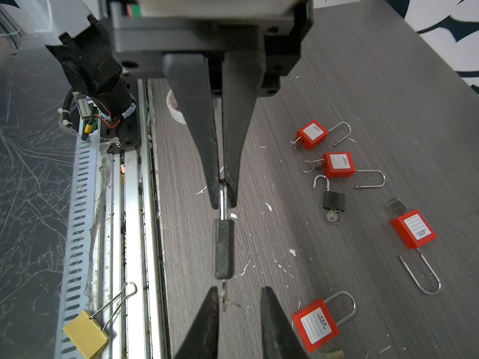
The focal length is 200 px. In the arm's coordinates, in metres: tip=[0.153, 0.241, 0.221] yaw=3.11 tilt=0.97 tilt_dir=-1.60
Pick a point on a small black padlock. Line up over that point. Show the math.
Small black padlock: pixel (224, 248)
Spot straight below the gripper: (240, 298)
Gap right in the image ≈ -0.008 m
Gap up in the image ≈ 0.021 m
Image right, in the arm's axes = (cos(yaw), sin(yaw)) = (cos(3.11), sin(3.11)) = (-1.000, 0.032)
Image up, in the arm's axes = (-sin(yaw), cos(yaw)) = (-0.032, -1.000)
Move = gap right × image right + gap up × image up = -0.008 × (-1.000, 0.032) + 0.021 × (-0.032, -1.000) = (0.007, -0.021) m
Goal = tip + move = (0.153, 0.241) + (0.007, -0.021) = (0.160, 0.220) m
Length of the move = √(0.007² + (-0.021)²) = 0.022 m
Lined up already (within 0.02 m)? 0.022 ≥ 0.02, so no
